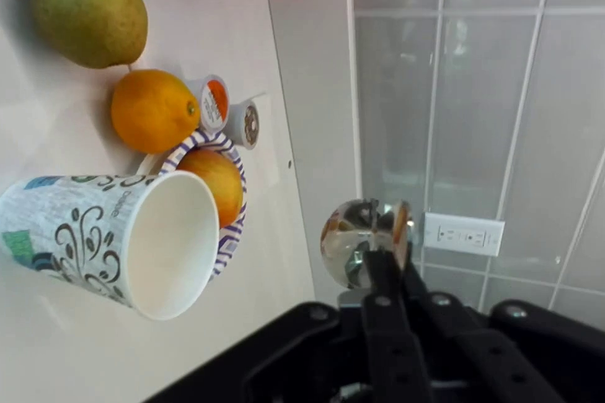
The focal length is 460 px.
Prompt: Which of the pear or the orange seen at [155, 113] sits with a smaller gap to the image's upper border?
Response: The pear.

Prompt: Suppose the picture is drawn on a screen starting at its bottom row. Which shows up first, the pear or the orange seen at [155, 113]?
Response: The orange.

